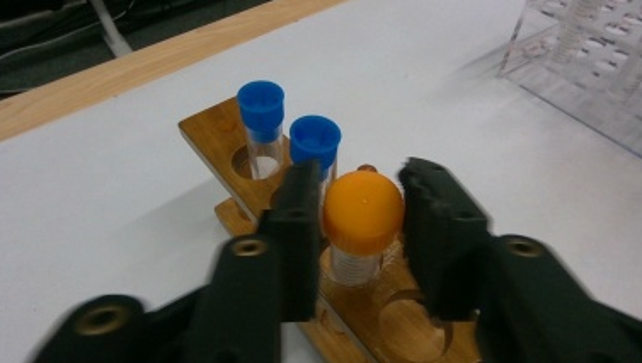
measured distance point <70, 89> to the orange cap located at <361, 213>: 15.7 in
measured distance point <453, 58> to point <109, 91>: 13.3 in
measured distance point <390, 0> to point <31, 324>: 17.4 in
measured distance point <494, 172> to point <336, 215>: 8.4 in
sensor-to-orange cap located at <361, 213> distance: 3.3 in
lens-to-point <494, 172> distance: 10.3 in
point <336, 215> depth estimate: 3.3 in
point <390, 0> depth (from camera): 17.0 in
